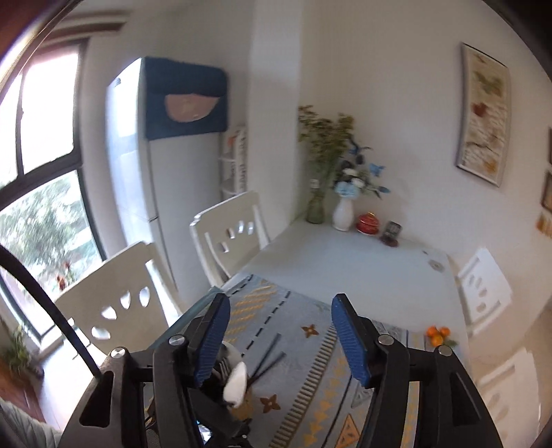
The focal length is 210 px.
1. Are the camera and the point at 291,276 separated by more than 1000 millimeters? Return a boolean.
False
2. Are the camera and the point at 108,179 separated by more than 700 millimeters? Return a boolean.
True
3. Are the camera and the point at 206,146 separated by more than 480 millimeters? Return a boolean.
True
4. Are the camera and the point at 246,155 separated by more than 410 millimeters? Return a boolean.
True
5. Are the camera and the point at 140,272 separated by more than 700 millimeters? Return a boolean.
False
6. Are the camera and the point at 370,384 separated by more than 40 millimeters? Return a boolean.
True
